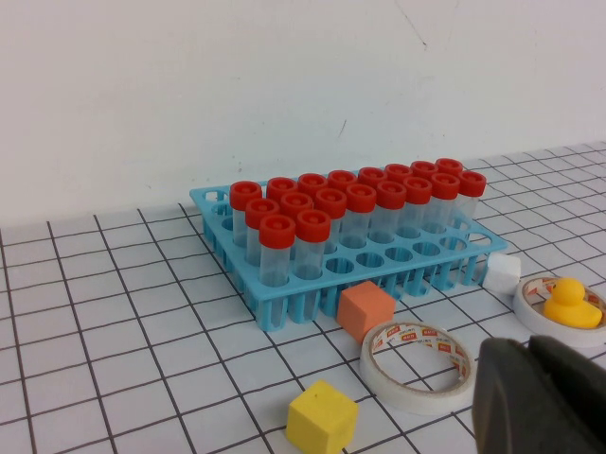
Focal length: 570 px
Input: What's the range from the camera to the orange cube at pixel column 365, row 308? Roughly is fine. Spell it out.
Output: Nineteen inches
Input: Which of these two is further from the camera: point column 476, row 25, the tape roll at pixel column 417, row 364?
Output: Point column 476, row 25
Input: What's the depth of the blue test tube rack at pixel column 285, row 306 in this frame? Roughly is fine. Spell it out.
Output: Twenty inches
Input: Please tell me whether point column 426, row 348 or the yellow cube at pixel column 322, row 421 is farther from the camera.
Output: Point column 426, row 348
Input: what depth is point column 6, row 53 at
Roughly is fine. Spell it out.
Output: Twenty-one inches
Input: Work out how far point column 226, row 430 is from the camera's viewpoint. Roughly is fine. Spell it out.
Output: Sixteen inches
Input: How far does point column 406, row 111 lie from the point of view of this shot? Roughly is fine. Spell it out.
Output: Thirty-one inches
